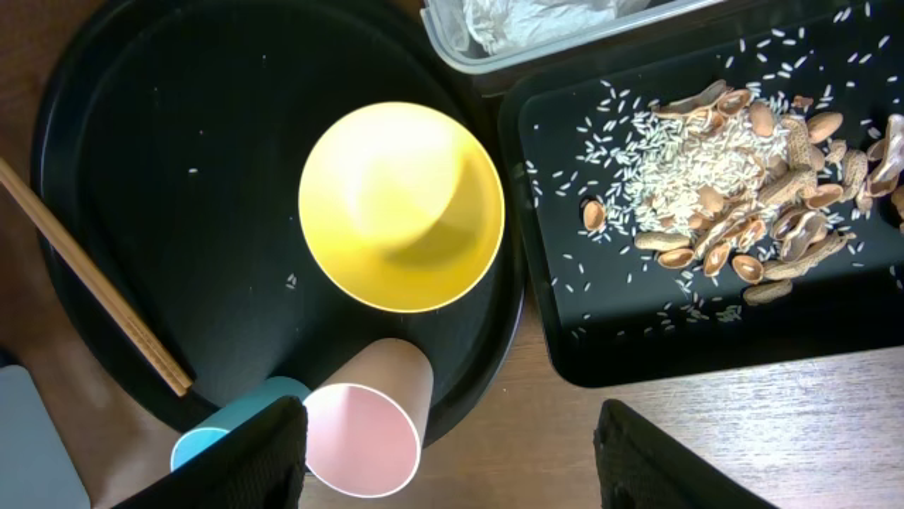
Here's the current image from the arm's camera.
Query: Which object has the smaller distance to the gripper's fingertips, the round tray at 202,86 or the black rectangular tray at 613,345?
Result: black rectangular tray
Query: Across the image, toward the yellow bowl at 400,192, which way does the round tray at 202,86 need to go? Left or right?
Result: right
Query: in the photo, does the yellow bowl at 400,192 have to go down or up to get to the round tray at 202,86?
Result: up
